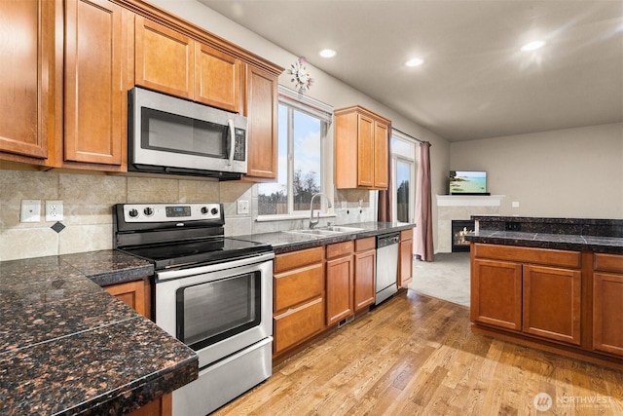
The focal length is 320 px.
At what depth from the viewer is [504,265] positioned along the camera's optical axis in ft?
8.55

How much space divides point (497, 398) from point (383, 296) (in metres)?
1.63

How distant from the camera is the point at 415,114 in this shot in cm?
542

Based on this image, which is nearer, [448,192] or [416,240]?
[416,240]

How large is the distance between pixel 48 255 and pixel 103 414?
162cm

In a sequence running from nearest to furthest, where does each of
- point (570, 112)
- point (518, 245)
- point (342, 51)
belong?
point (518, 245) → point (342, 51) → point (570, 112)

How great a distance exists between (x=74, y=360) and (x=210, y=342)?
125 cm

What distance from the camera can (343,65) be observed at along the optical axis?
349cm

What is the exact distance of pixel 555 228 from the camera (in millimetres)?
2756

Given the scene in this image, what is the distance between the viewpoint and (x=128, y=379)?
52 cm

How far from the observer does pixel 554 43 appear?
299cm

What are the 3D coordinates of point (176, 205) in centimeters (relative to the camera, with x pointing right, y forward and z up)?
(-91, 213, 2)

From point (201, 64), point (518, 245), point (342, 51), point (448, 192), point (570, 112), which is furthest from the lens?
point (448, 192)

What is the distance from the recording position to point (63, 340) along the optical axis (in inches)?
26.0

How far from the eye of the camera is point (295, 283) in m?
2.31

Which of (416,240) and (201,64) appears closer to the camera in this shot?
(201,64)

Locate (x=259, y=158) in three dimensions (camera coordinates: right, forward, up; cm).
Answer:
(-40, 241, 38)

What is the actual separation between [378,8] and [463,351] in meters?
2.77

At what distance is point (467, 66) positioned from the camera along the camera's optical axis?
11.6ft

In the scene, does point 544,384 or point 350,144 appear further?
point 350,144

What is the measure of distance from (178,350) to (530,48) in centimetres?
393

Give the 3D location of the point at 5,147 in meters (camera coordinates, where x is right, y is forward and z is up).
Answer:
(-1.13, 1.16, 0.22)

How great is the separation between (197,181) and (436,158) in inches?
237
